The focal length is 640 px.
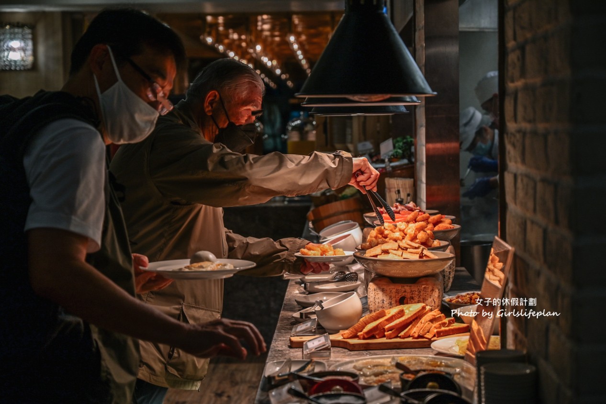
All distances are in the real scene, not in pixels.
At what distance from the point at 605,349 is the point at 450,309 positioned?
51.9 inches

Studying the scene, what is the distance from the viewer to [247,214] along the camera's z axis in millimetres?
6715

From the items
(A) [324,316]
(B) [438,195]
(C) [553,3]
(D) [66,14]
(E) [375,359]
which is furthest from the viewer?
(D) [66,14]

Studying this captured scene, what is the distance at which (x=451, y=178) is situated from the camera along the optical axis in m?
3.97

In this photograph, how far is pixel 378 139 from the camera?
21.7ft

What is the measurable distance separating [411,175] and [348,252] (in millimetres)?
1756

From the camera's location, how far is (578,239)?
1.25 m

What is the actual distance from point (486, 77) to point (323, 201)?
2102mm

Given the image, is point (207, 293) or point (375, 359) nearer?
point (375, 359)

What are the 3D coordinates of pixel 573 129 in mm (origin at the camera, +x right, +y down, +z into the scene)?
(523, -139, 1233)

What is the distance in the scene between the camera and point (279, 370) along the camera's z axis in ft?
6.04

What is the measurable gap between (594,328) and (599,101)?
0.44m

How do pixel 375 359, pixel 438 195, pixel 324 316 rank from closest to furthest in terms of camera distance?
pixel 375 359
pixel 324 316
pixel 438 195

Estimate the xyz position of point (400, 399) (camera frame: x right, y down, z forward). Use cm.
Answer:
(24, 49, 158)

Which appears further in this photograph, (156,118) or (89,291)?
(156,118)

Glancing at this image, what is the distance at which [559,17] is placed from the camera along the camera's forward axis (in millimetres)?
1288

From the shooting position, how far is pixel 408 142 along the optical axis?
4.98m

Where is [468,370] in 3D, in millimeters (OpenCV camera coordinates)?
(452, 459, 1738)

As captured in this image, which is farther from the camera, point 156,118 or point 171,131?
point 171,131

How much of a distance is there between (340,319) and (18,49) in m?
7.44

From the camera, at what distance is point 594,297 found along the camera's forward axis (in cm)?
125

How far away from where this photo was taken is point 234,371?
5617 millimetres

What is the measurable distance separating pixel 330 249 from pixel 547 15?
1.73 m
